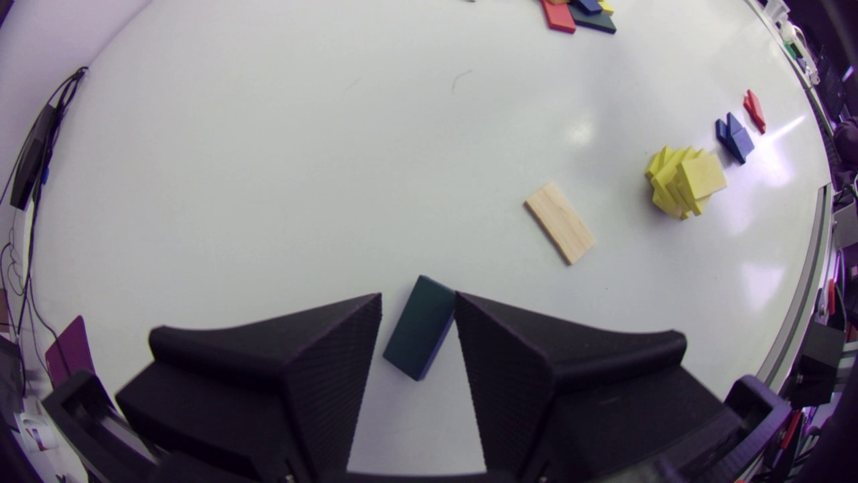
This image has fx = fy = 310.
The width of the dark green domino brick is 2.3 centimeters.
The distance from the camera to the dark green domino brick is 12.9 centimeters.
